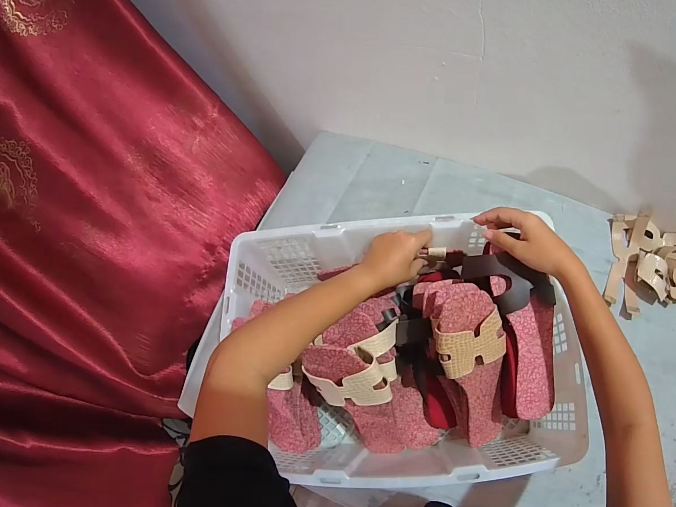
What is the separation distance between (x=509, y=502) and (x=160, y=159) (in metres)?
0.880

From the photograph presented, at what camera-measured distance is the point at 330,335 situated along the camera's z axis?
441mm

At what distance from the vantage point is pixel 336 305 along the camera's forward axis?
0.388 m

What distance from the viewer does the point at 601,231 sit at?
53.2 cm

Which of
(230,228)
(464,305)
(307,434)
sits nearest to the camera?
(464,305)

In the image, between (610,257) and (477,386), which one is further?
(610,257)

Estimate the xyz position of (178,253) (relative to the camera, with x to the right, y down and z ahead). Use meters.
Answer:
(-0.337, -0.001, 0.679)

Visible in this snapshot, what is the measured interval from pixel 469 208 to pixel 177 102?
0.616m

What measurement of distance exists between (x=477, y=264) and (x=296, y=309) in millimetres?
226

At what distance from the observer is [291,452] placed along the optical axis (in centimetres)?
47.5

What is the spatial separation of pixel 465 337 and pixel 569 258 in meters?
0.148

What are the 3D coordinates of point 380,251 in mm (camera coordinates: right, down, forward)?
(54, -2, 445)

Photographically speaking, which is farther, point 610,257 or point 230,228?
point 230,228

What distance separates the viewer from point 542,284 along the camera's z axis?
38.0 centimetres

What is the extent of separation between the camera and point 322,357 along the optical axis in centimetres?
36.7

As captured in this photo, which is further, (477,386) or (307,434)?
(307,434)

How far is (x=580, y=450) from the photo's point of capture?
28.8cm

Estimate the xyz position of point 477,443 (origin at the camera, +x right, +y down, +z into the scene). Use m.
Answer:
(0.185, 0.267, 0.406)

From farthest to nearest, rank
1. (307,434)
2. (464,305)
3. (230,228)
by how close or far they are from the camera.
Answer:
1. (230,228)
2. (307,434)
3. (464,305)

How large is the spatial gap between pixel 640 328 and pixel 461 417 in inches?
15.19

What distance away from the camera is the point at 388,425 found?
41.9 cm

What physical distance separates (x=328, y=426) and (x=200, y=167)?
0.559 meters

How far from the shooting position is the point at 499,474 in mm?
310
